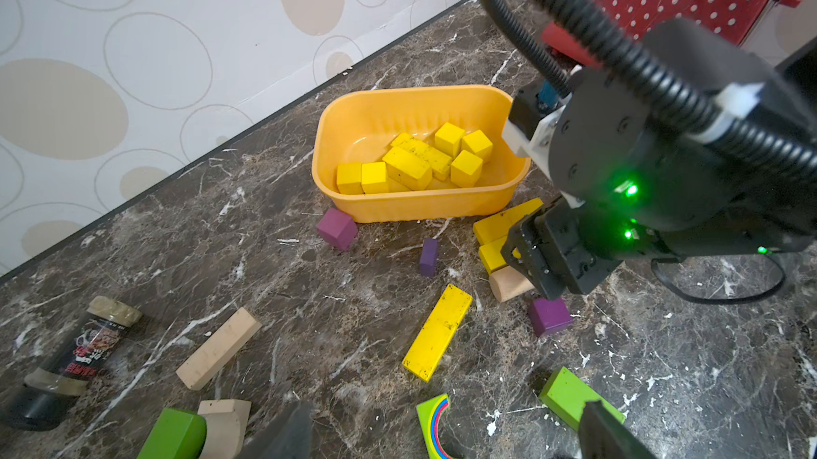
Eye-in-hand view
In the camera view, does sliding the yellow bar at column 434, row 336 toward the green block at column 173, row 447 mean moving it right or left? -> left
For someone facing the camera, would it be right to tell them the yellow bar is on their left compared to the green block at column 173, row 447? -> yes
